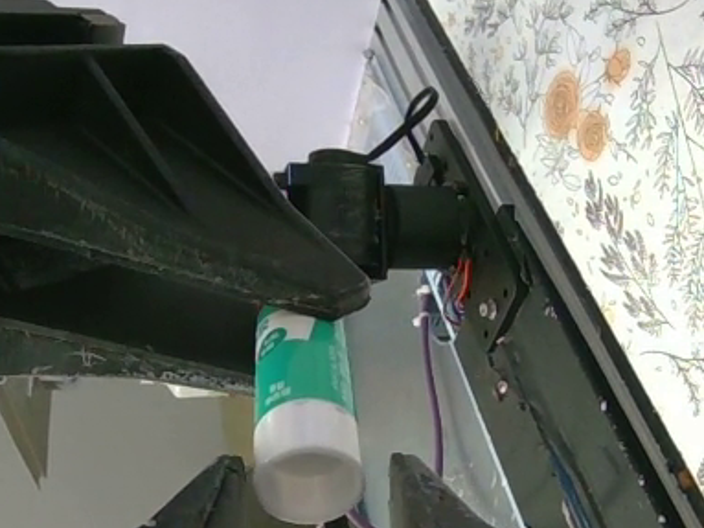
3 centimeters of clearance, enough for the glue stick? Yes.
what depth is the glue stick at 13.8 centimeters.
